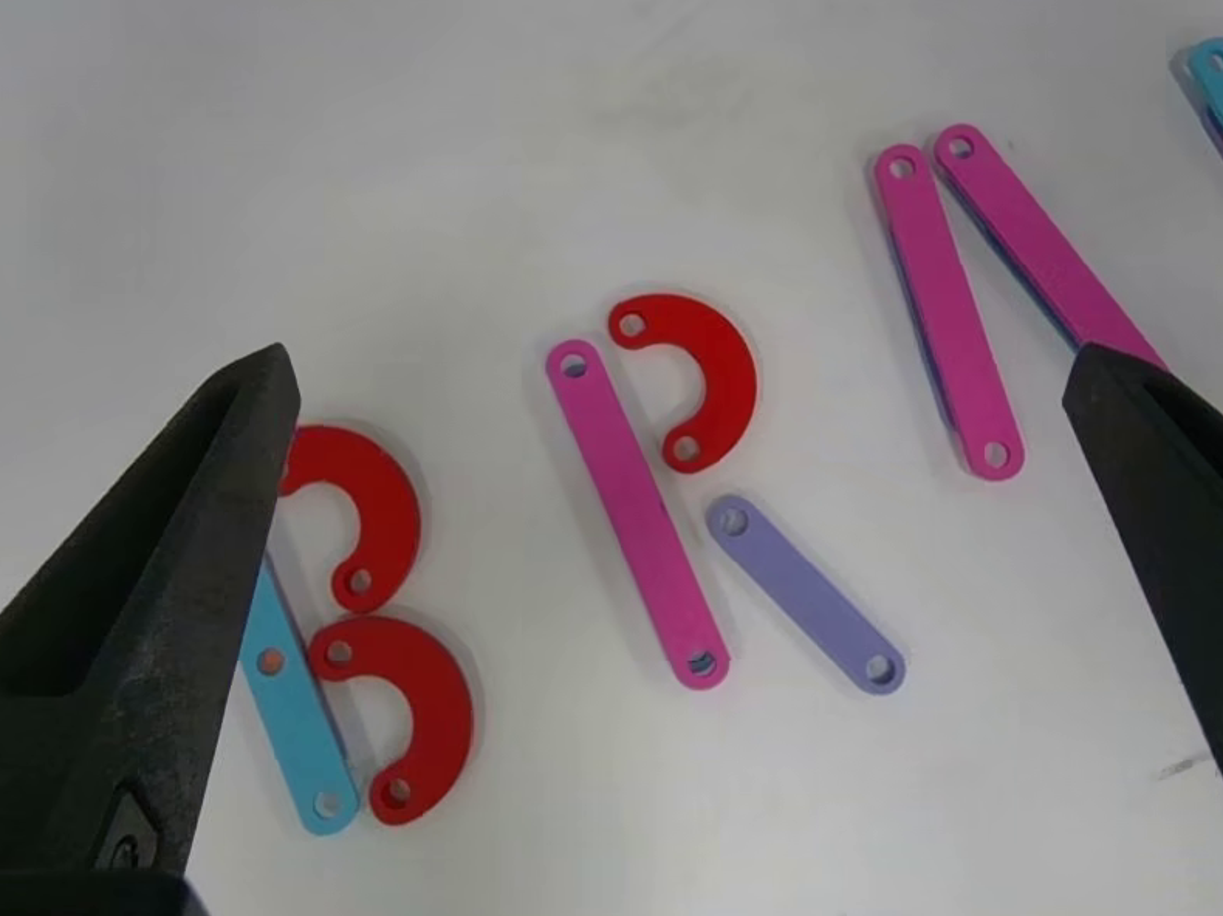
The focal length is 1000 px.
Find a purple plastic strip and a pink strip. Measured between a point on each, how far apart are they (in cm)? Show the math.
Purple plastic strip: pixel (748, 536), depth ~ 35.2 cm
Pink strip: pixel (582, 389), depth ~ 35.7 cm
Offset in the image plane ~ 7.8 cm
Depth offset = 35.7 - 35.2 = 0.5 cm
Total distance = sqrt(offset in the image plane**2 + depth offset**2) = sqrt(7.8**2 + 0.5**2) = 7.8 cm
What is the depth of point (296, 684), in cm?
33.4
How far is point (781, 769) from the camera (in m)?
0.340
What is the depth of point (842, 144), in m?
0.389
